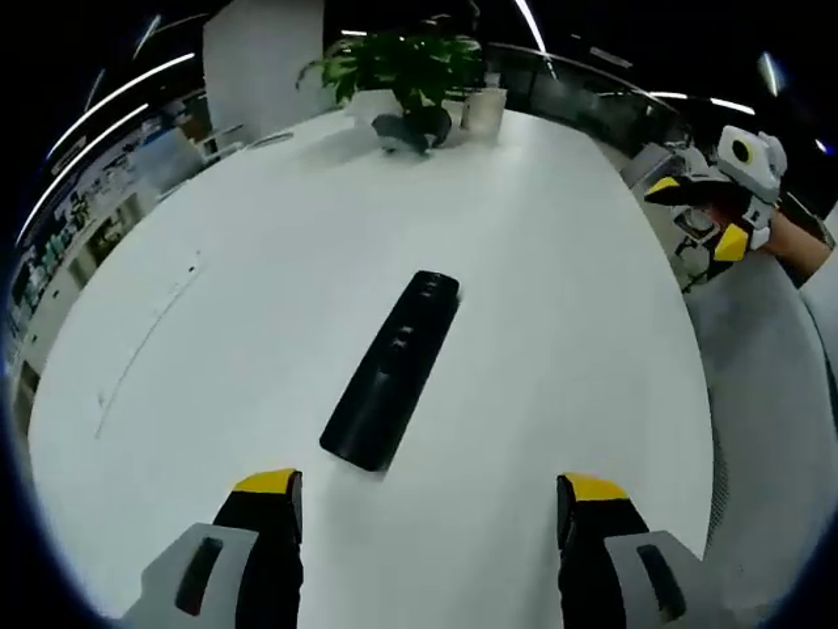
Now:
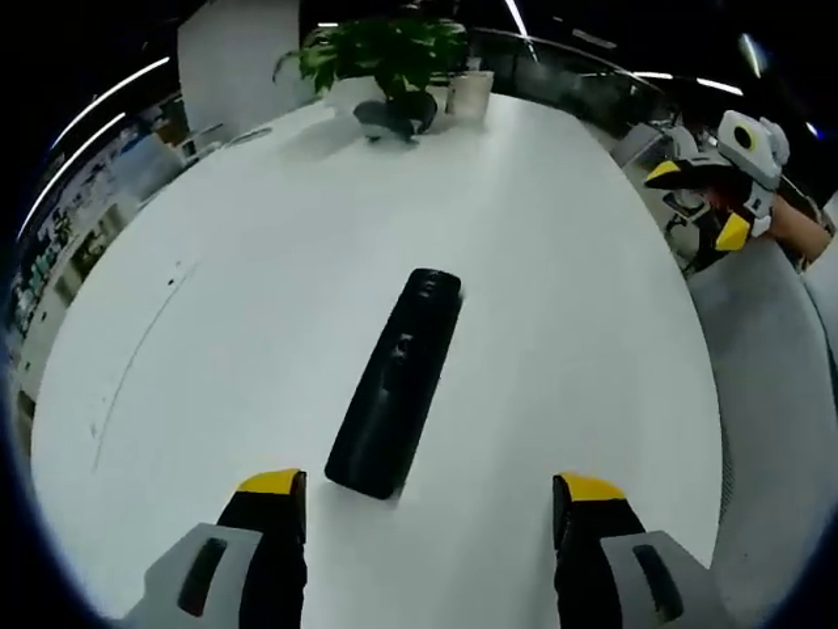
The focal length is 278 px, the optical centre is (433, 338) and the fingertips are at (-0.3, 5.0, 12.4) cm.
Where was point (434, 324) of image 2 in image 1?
[432, 320]
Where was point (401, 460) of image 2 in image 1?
[391, 433]
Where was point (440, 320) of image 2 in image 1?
[438, 317]
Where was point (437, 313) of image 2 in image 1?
[436, 311]
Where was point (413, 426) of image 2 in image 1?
[405, 407]
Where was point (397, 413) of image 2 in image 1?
[393, 394]
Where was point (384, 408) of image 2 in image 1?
[381, 388]
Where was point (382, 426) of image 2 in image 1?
[379, 404]
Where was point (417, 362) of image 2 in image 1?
[413, 352]
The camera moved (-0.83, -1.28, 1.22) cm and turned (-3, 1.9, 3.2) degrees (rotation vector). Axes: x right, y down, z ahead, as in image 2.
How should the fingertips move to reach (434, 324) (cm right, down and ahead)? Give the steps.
In image 1: (432, 320)
Lens distortion: small
Without the rotation = (432, 320) rotated by (3, -1.9, -3.2) degrees = (421, 306)
Shift in y = 306 - 324 = -18 px
Pixels from centre = 306 - 338 = -32 px
Depth = (focal length * move down - pixels from centre * move ahead) / shift = (278 * (-1.28) - (-32) * 1.22) / (-18) = (-355.84 - (-39.04)) / (-18) = -316.8 / (-18) = 17.6 cm
Right of the camera = (x - centre x) * depth / focal length = (434 - 433) * 17.6 / 278 = 0.1 cm
Down from the camera = (y - centre y) * depth / focal length = (324 - 338) * 17.6 / 278 = -0.9 cm
From the fingertips = (right, down, depth) - fingertips = (0.1, -0.9, 17.6) - (-0.3, 5.0, 12.4) = (0.4, -5.9, 5.2) cm
If I closed now, would that point be between the fingertips? no
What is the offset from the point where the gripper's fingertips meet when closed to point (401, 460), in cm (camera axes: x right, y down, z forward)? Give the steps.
In image 1: (391, 433)
Lens distortion: too large to triangulate
Depth ≈ 13.7 cm
Right of the camera ≈ -1.7 cm
Down from the camera ≈ 6.5 cm
From the fingertips = (right, down, depth) - fingertips = (-1.7, 6.5, 13.7) - (-0.3, 5.0, 12.4) = (-1.4, 1.5, 1.3) cm
If I closed now, would that point be between the fingertips? maybe
